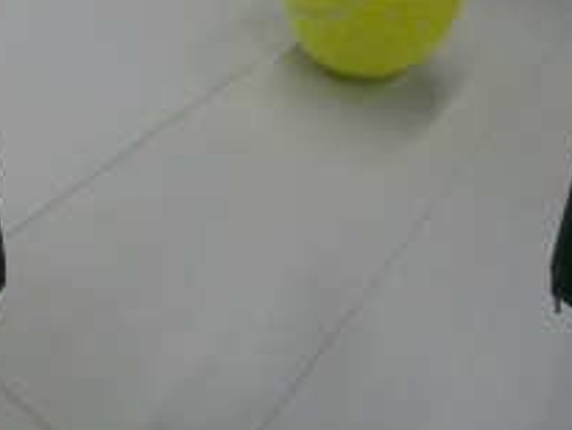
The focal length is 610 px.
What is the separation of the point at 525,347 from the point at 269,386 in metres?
0.071

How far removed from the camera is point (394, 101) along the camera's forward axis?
0.787ft

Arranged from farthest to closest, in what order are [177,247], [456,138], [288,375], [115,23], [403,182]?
[115,23]
[456,138]
[403,182]
[177,247]
[288,375]

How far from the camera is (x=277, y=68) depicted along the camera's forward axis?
9.63 inches

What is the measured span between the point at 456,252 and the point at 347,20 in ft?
0.285

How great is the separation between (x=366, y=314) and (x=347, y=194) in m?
0.047

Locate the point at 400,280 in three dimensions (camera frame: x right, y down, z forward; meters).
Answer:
(0.032, 0.019, 0.177)

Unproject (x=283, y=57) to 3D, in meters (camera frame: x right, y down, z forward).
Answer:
(-0.002, -0.065, 0.252)

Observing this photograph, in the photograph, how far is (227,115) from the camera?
219 millimetres

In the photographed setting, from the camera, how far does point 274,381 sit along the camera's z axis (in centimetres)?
14.9

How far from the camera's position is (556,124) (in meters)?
0.242

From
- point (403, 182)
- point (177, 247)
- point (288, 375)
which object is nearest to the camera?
point (288, 375)

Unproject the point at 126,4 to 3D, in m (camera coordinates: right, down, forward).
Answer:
(-0.071, -0.094, 0.266)

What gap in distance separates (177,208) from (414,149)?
3.51 inches

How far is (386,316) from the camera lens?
167 millimetres

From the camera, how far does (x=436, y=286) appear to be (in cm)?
17.7

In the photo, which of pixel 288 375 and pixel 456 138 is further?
pixel 456 138

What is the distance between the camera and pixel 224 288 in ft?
0.545

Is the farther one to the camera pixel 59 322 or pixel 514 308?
pixel 514 308

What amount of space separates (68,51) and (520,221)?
178mm

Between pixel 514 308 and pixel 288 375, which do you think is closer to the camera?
pixel 288 375

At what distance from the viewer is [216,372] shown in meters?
0.148

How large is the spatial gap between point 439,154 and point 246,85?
76mm
